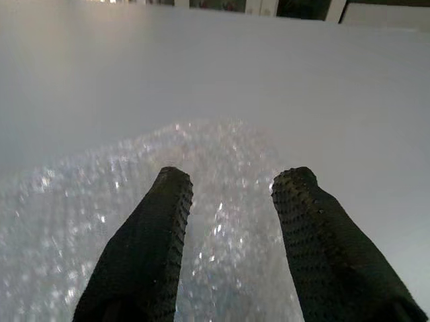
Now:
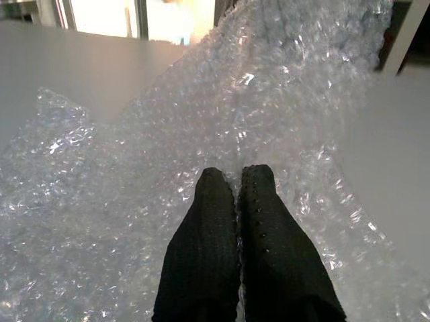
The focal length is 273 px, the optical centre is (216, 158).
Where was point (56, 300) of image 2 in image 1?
out of view
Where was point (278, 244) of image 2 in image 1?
on the gripper
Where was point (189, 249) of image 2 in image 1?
on the gripper
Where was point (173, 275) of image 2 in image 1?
on the gripper
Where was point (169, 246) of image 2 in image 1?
on the gripper
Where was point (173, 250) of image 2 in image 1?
on the gripper
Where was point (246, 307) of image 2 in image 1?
on the gripper
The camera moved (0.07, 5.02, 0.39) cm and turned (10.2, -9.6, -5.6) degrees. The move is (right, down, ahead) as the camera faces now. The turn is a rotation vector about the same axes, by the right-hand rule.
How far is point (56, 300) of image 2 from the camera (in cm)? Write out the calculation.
In image 1: out of view, so can't triangulate
Depth by eye ~ 10.6 cm
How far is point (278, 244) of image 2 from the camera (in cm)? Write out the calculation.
In image 1: it moves with the camera, so can't triangulate
Depth by eye ~ 6.2 cm
